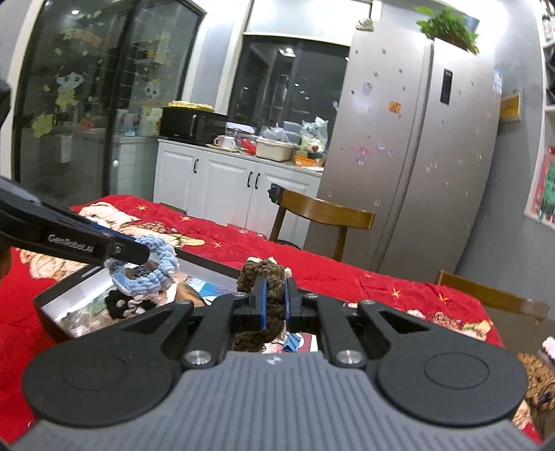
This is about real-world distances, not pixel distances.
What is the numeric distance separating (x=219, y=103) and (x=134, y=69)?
0.831 metres

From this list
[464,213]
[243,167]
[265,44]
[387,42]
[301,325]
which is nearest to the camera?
[301,325]

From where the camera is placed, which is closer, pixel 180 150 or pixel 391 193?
pixel 391 193

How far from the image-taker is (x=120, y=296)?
9.73 inches

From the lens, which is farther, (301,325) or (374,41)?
(374,41)

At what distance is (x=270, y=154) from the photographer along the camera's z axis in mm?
1786

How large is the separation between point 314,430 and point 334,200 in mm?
1331

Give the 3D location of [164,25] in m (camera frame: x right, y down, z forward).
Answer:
(-0.917, -1.628, 1.538)

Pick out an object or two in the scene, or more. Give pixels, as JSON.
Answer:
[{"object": "blue scrunchie", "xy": [153, 274]}, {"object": "brown braided scrunchie", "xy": [265, 272]}, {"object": "box", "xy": [52, 314]}]

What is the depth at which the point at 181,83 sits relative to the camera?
6.747ft

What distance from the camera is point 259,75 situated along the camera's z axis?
2.064 m

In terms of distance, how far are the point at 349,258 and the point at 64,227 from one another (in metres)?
1.390

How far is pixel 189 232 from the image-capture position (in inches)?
20.15

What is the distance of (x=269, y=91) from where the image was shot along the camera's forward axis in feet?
6.822

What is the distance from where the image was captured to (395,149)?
45.56 inches

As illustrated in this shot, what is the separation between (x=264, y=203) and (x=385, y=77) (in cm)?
113.1

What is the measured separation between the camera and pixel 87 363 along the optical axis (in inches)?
1.72

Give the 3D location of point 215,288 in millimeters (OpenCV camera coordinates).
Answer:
(-82, 93, 344)
